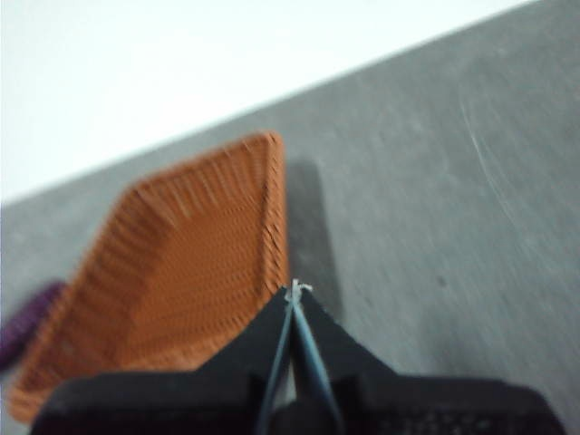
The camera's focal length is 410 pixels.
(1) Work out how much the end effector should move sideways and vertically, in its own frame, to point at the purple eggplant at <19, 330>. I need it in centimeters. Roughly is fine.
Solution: It's 27 cm to the left and 17 cm down in the gripper's frame.
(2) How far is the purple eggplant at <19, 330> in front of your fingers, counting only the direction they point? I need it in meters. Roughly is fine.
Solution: The purple eggplant at <19, 330>: 0.21 m.
